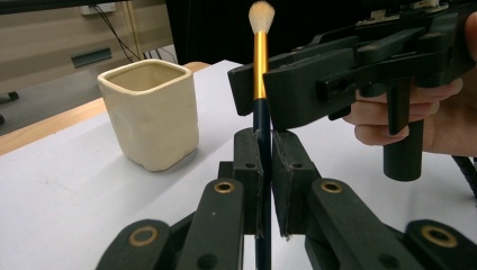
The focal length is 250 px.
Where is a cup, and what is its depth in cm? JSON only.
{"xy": [147, 92], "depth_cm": 23.0}
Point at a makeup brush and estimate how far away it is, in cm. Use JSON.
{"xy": [260, 14], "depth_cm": 11.6}
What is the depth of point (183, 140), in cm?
29.2
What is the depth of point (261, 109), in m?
0.10
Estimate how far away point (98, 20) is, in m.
1.29
